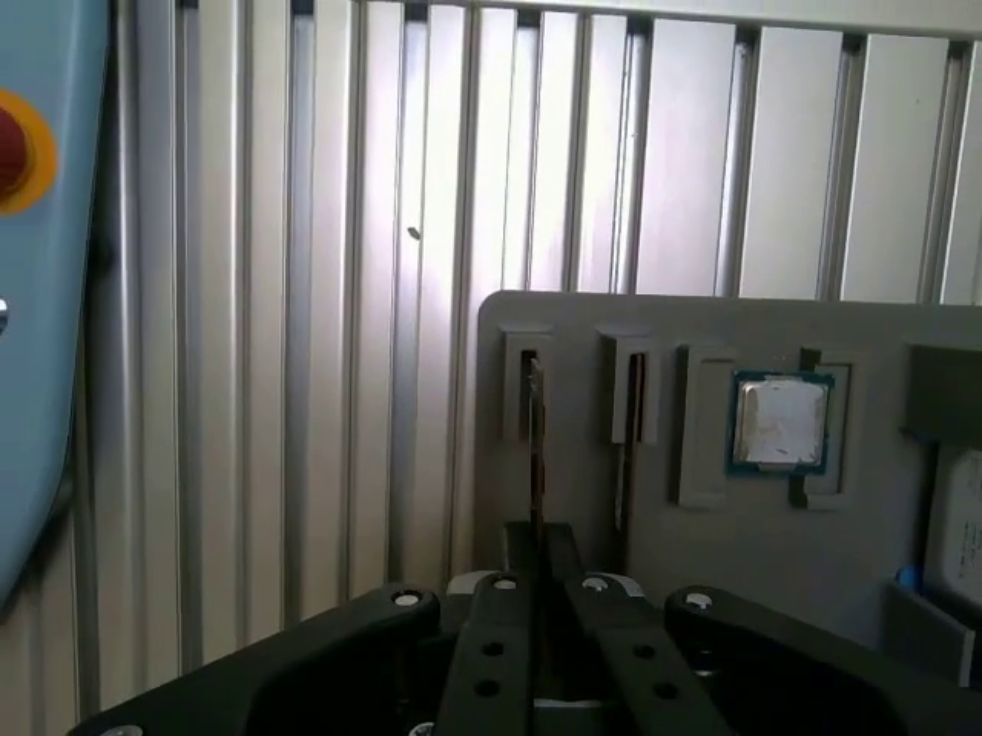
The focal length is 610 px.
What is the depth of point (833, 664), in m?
0.087
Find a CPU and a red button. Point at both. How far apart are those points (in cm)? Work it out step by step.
CPU: pixel (783, 422), depth ≈ 21.4 cm
Red button: pixel (13, 154), depth ≈ 17.2 cm
Gap across the image ≈ 25.3 cm
Depth gap = 21.4 - 17.2 = 4.2 cm
Straight-line distance = sqrt(gap across the image^2 + depth gap^2) = sqrt(25.3^2 + 4.2^2) = 25.6 cm
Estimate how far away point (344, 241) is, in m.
0.219
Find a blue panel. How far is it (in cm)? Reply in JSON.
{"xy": [46, 307], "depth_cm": 18.7}
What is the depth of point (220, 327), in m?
0.221
